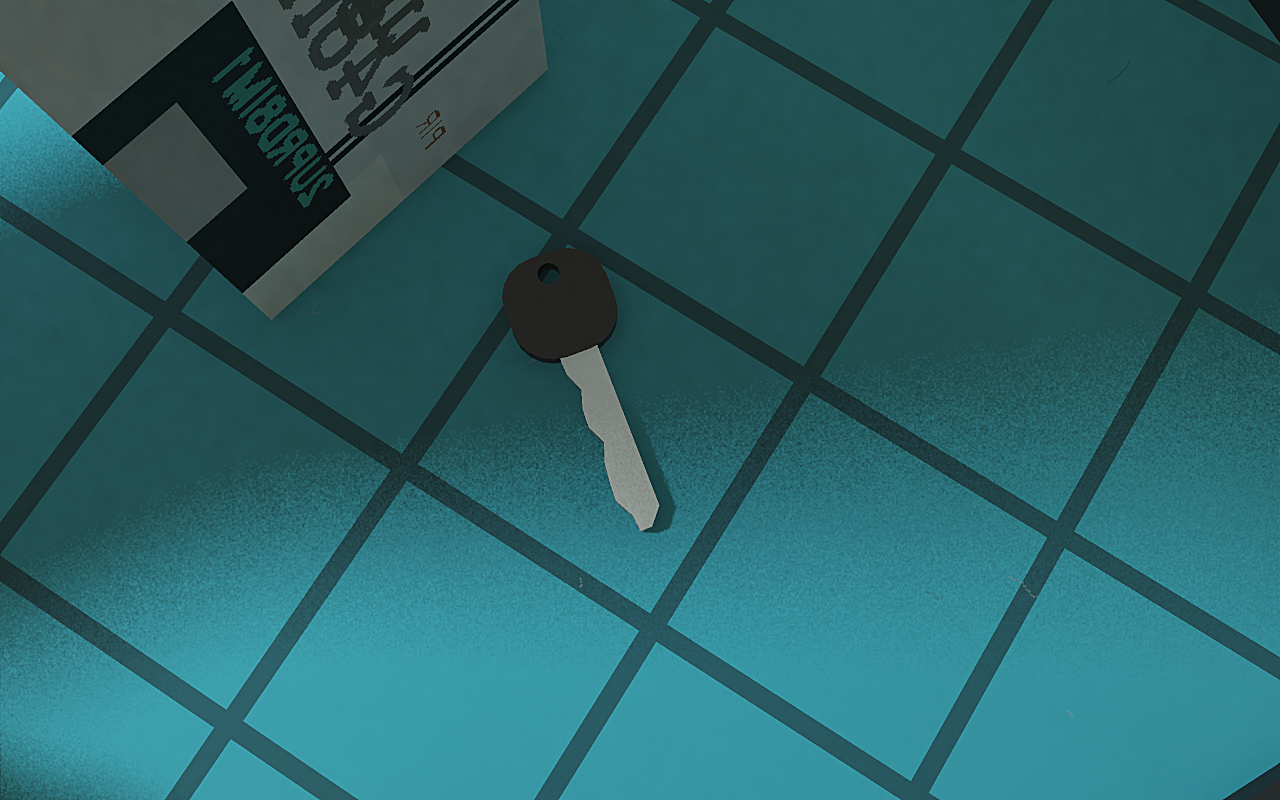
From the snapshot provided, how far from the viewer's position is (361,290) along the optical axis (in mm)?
215

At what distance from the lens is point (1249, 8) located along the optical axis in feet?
0.752

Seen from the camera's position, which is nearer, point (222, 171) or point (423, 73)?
point (222, 171)

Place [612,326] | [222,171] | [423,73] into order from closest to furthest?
[222,171] < [423,73] < [612,326]

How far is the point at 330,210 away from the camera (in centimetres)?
19.9

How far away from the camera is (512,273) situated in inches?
8.37

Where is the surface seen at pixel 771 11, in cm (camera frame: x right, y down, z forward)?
(2.5, -7.5, 22.8)

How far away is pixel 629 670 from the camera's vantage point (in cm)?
20.2

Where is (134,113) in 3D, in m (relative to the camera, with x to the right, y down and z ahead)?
(-0.061, -0.034, 0.142)

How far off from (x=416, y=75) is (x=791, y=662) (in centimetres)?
11.6

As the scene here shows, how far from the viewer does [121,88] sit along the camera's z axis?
0.137 metres

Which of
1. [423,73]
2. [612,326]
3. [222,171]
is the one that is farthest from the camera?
[612,326]

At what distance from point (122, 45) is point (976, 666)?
0.161 m

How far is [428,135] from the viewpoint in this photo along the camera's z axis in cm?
20.6

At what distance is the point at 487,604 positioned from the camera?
204 mm

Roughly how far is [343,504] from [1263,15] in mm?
156

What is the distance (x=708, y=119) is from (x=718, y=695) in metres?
0.106

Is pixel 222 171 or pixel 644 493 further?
pixel 644 493

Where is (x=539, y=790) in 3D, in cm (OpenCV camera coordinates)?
(-1.7, 6.6, 19.8)

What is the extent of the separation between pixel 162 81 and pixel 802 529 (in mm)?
124

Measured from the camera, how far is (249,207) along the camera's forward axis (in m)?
0.178

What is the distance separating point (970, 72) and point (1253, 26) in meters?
0.056

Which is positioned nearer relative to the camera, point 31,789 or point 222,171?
point 222,171
